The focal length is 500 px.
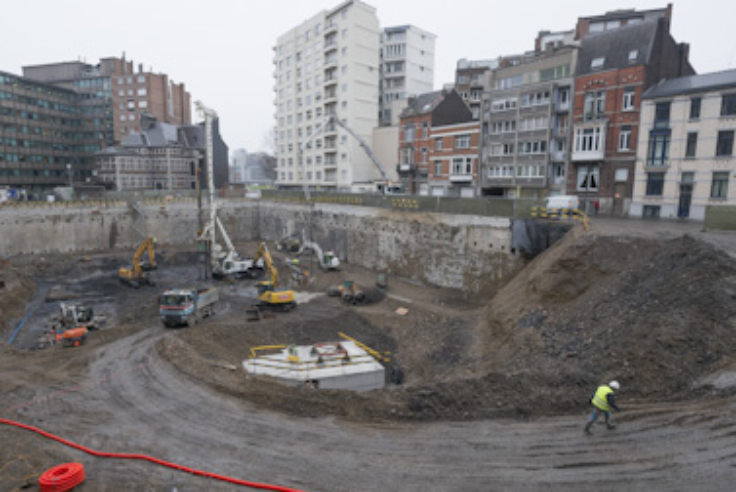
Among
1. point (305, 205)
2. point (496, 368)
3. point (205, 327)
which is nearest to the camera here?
point (496, 368)

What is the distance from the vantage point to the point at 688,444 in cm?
1258

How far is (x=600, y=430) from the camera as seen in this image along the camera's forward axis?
13770mm

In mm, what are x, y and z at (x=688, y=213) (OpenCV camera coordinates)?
(23289, -2280, 40145)

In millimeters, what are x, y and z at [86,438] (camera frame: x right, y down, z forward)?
(-7995, 5465, 13085)

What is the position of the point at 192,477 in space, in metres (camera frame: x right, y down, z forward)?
(-4.20, 5.50, 11.23)

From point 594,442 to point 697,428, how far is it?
7.94 ft

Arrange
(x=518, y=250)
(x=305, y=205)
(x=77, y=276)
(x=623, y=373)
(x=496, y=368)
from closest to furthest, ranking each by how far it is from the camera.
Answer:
(x=623, y=373)
(x=496, y=368)
(x=518, y=250)
(x=77, y=276)
(x=305, y=205)

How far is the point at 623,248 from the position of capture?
2579cm

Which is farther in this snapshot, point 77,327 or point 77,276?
point 77,276

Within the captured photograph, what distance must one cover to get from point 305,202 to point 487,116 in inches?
825

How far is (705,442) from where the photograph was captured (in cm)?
1259

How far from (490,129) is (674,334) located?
39.3 meters

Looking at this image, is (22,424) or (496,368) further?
(496,368)

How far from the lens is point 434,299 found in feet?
118

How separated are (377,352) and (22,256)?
1753 inches

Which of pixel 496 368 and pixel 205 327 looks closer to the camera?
pixel 496 368

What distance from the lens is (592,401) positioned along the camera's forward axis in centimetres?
1442

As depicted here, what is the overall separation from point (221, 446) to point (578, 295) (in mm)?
18425

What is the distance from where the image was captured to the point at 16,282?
38.0 metres

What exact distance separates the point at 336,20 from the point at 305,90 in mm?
12062

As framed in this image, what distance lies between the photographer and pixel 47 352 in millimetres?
22759

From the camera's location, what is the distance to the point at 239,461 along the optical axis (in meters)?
12.3
